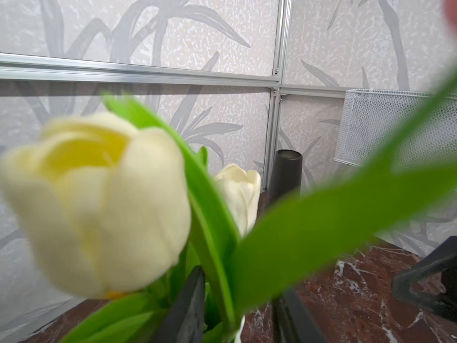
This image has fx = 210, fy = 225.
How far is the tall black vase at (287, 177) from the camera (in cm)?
53.2
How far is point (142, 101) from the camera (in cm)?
44.3
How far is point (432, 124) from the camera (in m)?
0.51
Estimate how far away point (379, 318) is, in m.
0.39
